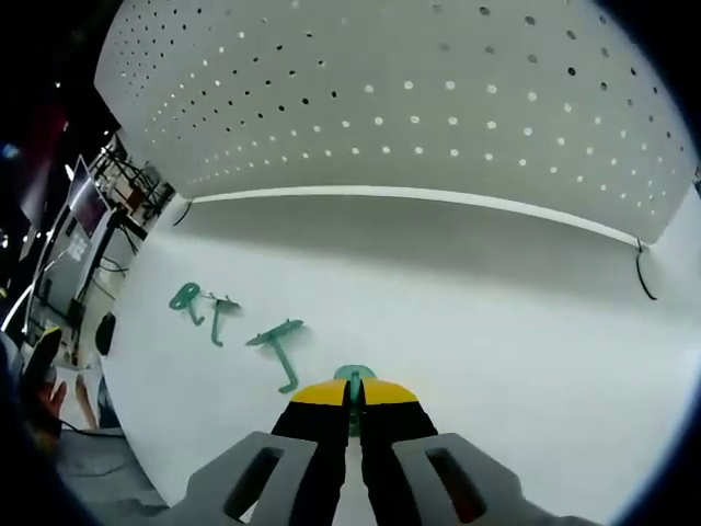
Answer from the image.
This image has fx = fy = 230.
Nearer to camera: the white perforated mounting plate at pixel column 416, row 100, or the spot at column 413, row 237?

The white perforated mounting plate at pixel column 416, row 100 is nearer the lens.

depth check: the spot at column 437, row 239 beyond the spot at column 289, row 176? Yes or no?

no

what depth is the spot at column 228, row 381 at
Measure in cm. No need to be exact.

15 centimetres, roughly.

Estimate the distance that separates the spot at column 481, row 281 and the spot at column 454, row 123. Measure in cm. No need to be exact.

The distance is about 11 centimetres.

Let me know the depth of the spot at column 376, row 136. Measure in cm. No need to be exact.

That's 15 centimetres.

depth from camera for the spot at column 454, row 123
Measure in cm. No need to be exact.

Maybe 12 centimetres.

